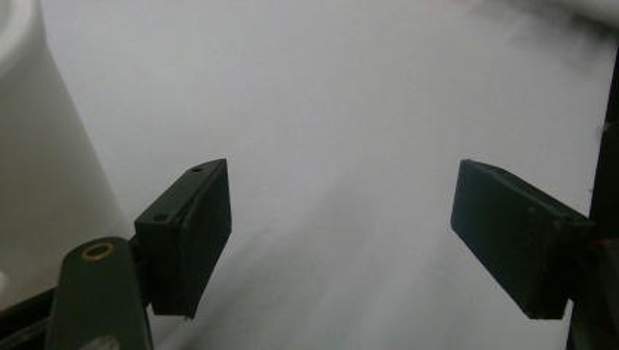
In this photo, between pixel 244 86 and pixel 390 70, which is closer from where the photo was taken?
pixel 244 86

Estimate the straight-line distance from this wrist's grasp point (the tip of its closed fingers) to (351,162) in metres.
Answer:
0.056

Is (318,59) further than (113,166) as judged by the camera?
Yes

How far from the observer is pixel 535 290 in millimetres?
73

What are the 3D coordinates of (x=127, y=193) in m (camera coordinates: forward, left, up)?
(0.132, 0.076, -0.008)

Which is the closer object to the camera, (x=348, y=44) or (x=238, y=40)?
(x=238, y=40)

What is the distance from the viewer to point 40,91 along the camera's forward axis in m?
0.152

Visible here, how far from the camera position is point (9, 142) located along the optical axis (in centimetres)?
11.8

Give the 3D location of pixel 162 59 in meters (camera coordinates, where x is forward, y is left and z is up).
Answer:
(0.182, 0.085, 0.067)

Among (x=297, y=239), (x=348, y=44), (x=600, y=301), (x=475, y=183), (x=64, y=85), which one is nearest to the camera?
(x=600, y=301)

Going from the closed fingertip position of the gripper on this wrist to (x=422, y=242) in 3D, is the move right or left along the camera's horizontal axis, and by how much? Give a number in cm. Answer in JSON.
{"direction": "right", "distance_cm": 4.3}

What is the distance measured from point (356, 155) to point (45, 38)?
0.598ft

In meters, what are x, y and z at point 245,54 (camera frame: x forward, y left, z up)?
(0.199, 0.040, 0.076)

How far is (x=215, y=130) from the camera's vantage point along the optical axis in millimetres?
160

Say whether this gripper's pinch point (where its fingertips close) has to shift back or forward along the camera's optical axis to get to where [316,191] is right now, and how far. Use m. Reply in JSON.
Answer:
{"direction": "forward", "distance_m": 0.040}

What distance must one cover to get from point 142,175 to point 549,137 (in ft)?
0.807

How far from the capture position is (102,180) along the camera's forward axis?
13.3 centimetres

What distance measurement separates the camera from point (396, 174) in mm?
167

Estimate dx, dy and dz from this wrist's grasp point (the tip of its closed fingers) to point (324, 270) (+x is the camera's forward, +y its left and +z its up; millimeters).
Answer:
(19, 4, -37)

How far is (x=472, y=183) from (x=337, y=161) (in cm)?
7.8

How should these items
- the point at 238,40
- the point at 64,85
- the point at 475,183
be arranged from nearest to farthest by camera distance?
the point at 475,183 < the point at 64,85 < the point at 238,40

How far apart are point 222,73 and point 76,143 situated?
8.3 centimetres

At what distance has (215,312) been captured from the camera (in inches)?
4.48

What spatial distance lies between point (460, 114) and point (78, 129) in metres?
0.215

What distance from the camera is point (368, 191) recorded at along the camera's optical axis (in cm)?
15.7

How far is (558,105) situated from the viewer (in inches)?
9.21

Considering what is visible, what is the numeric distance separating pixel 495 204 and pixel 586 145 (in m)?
0.190
